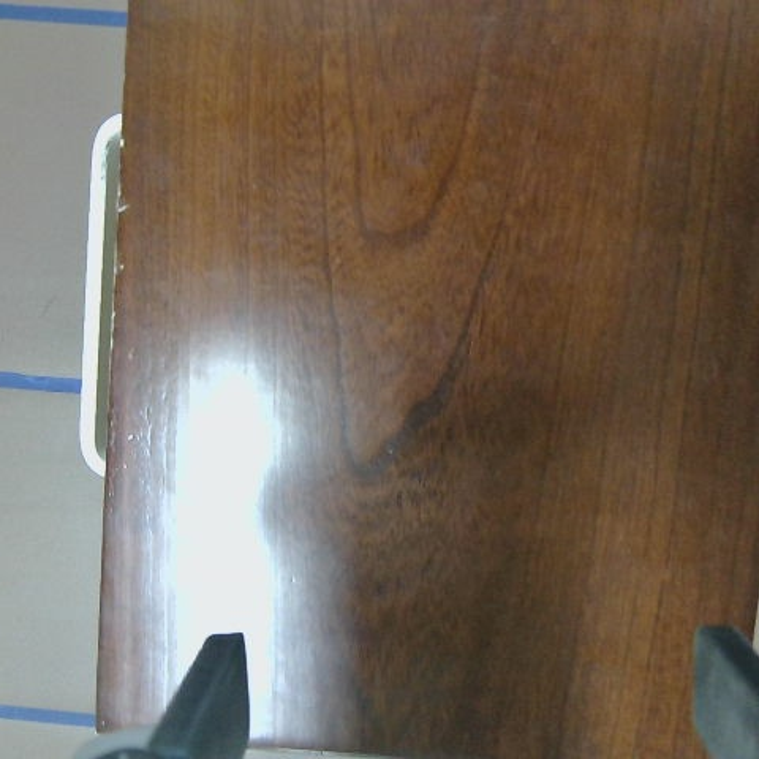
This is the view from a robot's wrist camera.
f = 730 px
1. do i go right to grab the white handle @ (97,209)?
no
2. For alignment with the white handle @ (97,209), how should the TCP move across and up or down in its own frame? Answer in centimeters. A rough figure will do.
left: 16; up: 12
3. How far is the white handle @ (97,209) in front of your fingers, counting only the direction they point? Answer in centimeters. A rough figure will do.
20
